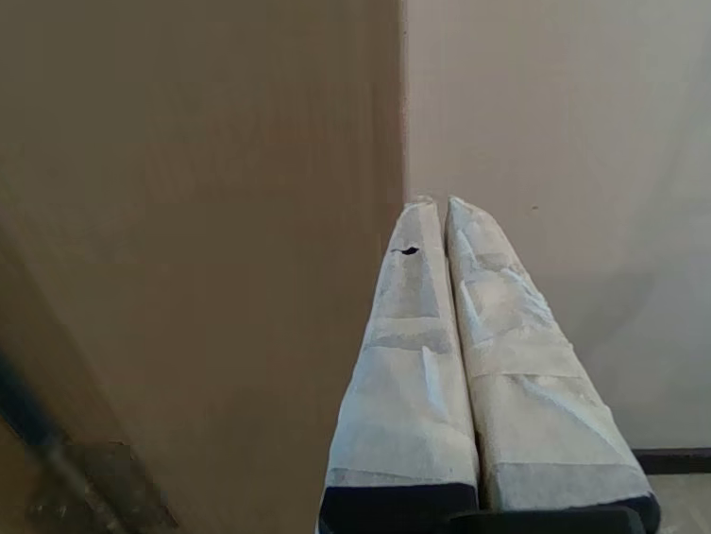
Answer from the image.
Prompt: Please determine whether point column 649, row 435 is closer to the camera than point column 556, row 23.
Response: no

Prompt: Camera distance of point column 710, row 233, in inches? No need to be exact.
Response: The depth of point column 710, row 233 is 19 inches.

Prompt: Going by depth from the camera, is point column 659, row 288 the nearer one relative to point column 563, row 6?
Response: no

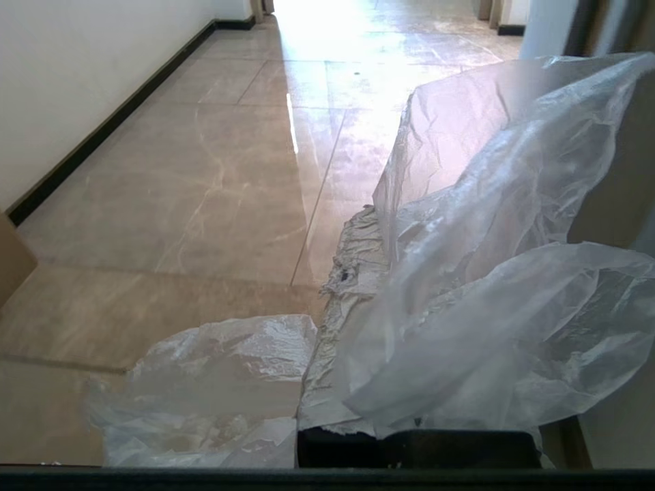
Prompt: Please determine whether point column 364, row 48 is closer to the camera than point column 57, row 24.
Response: no

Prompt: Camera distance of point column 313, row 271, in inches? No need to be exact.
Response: The depth of point column 313, row 271 is 40 inches.

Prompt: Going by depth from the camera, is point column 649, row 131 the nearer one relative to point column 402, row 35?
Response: yes

